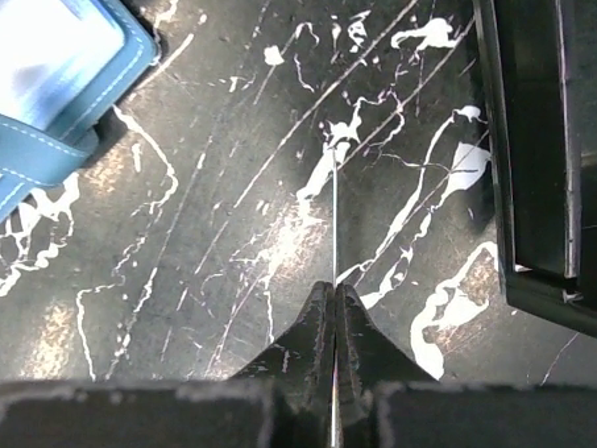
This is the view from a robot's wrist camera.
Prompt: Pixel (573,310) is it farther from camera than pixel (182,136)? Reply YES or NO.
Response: NO

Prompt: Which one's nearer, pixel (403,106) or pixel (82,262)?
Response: Pixel (403,106)

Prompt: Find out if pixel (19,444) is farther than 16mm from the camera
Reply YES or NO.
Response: YES

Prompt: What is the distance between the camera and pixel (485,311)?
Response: 209mm

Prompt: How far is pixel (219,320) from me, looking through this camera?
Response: 226mm

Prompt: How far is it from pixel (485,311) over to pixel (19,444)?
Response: 201mm

